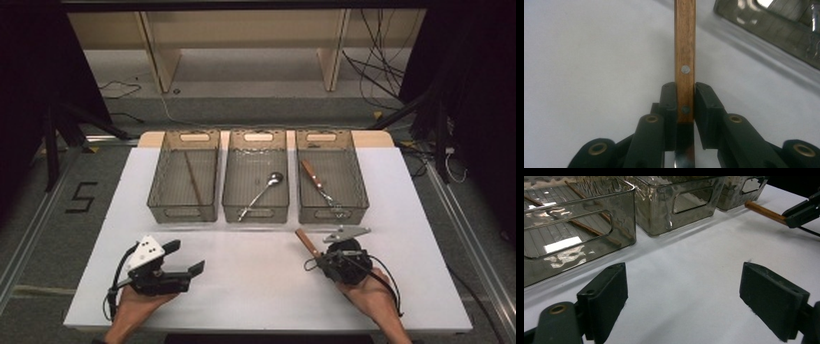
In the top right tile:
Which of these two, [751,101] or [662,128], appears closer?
[662,128]

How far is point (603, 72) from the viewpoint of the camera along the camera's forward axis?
14.6 cm

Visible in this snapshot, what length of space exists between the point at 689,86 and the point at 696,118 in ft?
0.062

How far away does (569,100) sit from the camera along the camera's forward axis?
136mm

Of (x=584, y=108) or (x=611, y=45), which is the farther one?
(x=611, y=45)

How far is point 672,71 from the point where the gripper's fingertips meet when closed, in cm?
3.8

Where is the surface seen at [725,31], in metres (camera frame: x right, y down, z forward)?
(0.056, -0.055, 0.158)

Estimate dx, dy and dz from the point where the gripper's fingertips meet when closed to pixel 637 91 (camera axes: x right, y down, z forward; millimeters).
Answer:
(-40, 0, 26)

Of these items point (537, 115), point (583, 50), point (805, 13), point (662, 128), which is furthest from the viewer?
point (583, 50)

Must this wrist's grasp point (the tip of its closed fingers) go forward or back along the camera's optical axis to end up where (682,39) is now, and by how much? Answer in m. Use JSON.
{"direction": "back", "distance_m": 0.025}

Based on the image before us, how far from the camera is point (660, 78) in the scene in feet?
0.466

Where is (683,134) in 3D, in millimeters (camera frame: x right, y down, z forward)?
(7, 28, 85)

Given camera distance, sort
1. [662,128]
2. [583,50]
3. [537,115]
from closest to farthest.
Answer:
[662,128] < [537,115] < [583,50]

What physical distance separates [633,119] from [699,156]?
0.202 ft

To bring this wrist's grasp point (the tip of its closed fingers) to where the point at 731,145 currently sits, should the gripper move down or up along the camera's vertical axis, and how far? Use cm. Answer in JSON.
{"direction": "down", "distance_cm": 1.7}

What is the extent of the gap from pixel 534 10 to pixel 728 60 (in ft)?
0.737

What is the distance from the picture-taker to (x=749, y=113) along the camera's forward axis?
0.129 meters

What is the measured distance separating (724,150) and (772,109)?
0.089 meters

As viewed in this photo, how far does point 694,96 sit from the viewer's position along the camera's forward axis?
0.090m

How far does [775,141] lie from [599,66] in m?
0.168

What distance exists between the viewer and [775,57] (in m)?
0.146

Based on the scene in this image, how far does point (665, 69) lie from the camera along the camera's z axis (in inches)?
5.71

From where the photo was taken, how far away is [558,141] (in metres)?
0.124

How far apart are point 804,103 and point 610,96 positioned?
17.1cm

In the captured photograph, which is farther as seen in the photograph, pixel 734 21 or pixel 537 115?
pixel 734 21

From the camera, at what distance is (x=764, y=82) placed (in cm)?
13.8

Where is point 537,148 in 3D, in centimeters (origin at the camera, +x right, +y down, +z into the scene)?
(-10.9, 5.2, 12.2)
